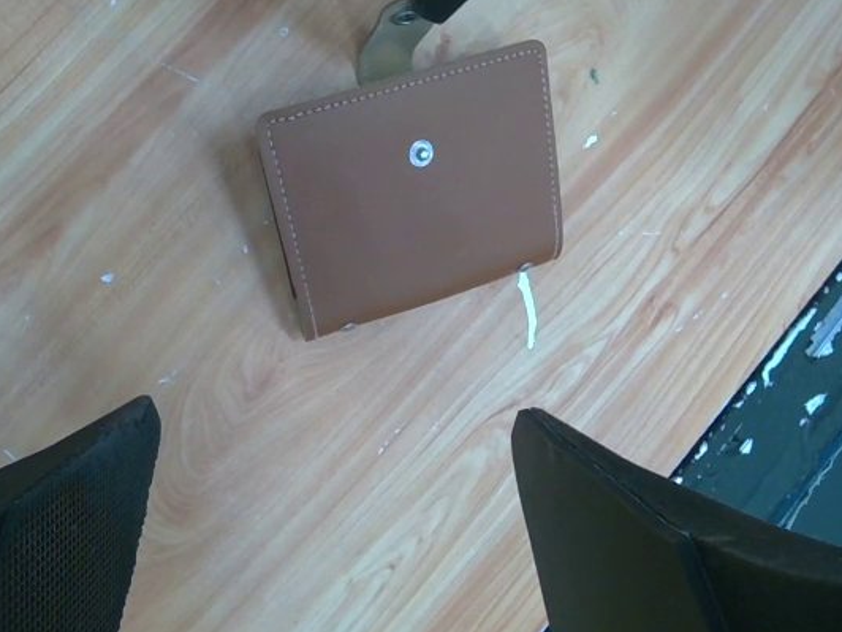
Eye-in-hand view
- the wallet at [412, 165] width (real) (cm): 10.2
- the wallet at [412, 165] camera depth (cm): 22.7
